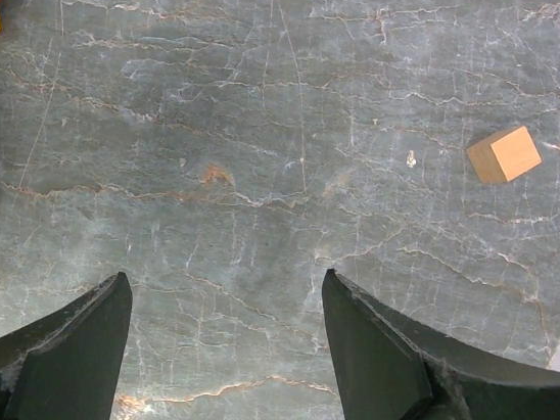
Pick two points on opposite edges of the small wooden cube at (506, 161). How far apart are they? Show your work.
True size ≈ 2.9 cm
Edges: (493, 134), (514, 177)
Apparent size = √((514 − 493)² + (177 − 134)²) = 48 px
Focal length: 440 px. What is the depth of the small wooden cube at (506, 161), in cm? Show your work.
Depth = focal length × true size ÷ apparent size = 440 × 2.9 ÷ 48 = 26.6 cm
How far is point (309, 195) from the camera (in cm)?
27.5
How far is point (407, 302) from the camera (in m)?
0.285
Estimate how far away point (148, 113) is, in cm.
26.2
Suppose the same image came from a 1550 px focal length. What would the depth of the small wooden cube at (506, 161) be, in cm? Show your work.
Depth = focal length × true size ÷ apparent size = 1550 × 2.9 ÷ 48 = 93.6 cm
